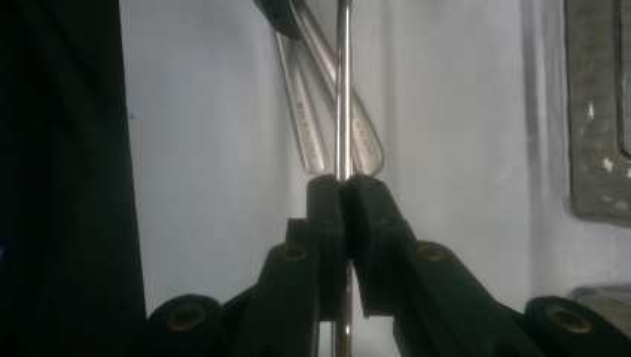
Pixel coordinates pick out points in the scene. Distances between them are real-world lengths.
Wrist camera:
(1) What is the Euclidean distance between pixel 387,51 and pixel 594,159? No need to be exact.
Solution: 0.12 meters
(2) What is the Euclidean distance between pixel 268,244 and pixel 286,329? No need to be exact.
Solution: 0.13 meters
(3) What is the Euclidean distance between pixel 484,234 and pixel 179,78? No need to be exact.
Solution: 0.19 meters
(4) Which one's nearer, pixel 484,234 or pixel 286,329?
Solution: pixel 286,329
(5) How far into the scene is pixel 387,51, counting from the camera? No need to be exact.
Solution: 0.18 meters
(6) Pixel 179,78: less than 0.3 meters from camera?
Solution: yes
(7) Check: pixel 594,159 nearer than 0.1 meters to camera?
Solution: no
